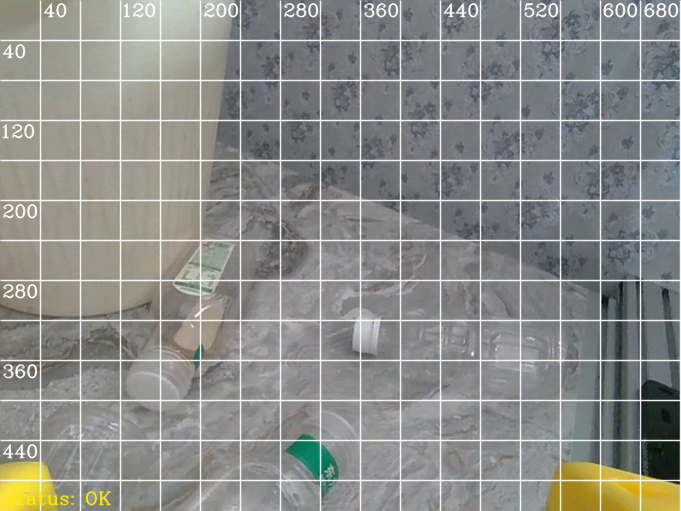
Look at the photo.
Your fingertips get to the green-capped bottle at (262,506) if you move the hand 18 millimetres to the left, 128 millimetres down and 113 millimetres forward.
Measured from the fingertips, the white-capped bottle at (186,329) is 275 millimetres away.
